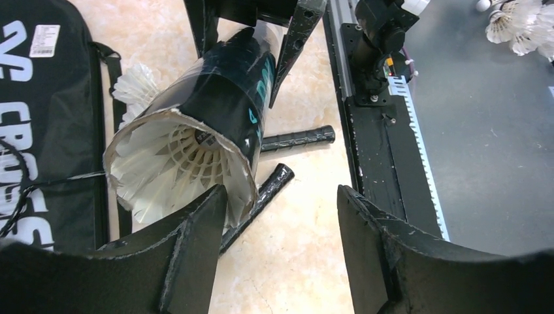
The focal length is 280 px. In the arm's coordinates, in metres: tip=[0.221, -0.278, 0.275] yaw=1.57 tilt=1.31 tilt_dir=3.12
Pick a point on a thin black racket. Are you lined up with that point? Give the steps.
Thin black racket: pixel (12, 160)
Going straight down, the gripper lands at: (260, 252)
Gap right in the picture ≈ -0.328 m
Gap up in the picture ≈ 0.102 m
Picture right, in the arm's axes = (cos(yaw), sin(yaw)) = (cos(1.57), sin(1.57)) = (0.001, 1.000)
Picture up, in the arm's axes = (-sin(yaw), cos(yaw)) = (-1.000, 0.001)
Move = gap right × picture right + gap up × picture up = -0.328 × (0.001, 1.000) + 0.102 × (-1.000, 0.001) = (-0.102, -0.328) m
Target = tip + move = (0.221, -0.278) + (-0.102, -0.328) = (0.119, -0.606) m
Distance to move = √((-0.102)² + (-0.328)²) = 0.343 m
Lined up (within 0.02 m)? 0.343 ≥ 0.02, so no
